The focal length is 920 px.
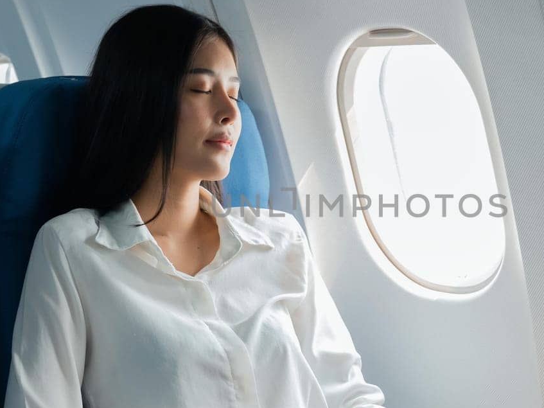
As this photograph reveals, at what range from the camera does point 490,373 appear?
2862 mm

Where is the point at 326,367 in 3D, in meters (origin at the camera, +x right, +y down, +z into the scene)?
(0.14, 0.42, 2.34)

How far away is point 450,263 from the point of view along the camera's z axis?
329 cm

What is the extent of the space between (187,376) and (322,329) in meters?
0.46

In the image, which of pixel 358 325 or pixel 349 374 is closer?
pixel 349 374

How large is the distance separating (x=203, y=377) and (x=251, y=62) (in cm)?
142

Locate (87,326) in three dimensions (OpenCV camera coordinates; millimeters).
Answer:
(-395, 263, 2034)

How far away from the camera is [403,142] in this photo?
346 cm

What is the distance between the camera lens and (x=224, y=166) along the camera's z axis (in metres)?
2.19

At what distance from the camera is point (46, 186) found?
215 cm

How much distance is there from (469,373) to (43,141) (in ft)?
5.06

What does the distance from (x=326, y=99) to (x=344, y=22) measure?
308mm

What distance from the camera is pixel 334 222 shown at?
10.7 ft

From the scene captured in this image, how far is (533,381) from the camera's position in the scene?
272 cm

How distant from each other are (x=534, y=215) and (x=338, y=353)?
0.71 m

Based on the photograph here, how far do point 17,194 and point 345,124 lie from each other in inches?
54.2

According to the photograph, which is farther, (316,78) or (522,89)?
(316,78)

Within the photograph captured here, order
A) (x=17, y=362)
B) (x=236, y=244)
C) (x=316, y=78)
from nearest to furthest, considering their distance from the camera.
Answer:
(x=17, y=362) → (x=236, y=244) → (x=316, y=78)

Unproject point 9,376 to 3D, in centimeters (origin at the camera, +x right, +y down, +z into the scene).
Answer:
(-53, 35, 192)

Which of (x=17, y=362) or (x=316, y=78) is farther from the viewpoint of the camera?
(x=316, y=78)

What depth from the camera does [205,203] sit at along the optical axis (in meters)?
2.34

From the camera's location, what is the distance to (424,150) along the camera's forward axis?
11.4 feet

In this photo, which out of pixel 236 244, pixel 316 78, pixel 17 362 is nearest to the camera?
pixel 17 362
